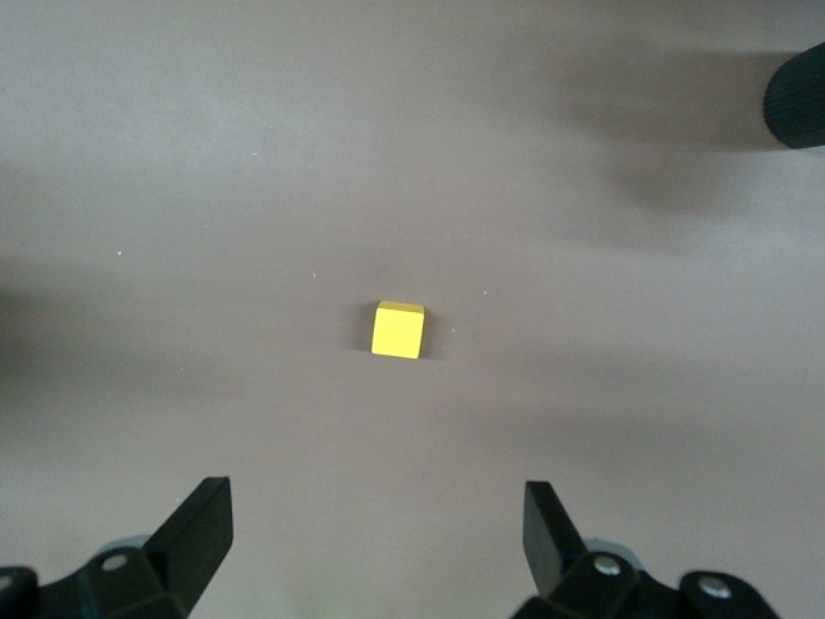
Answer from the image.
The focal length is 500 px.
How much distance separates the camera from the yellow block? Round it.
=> The range from the camera to the yellow block is 51 centimetres.
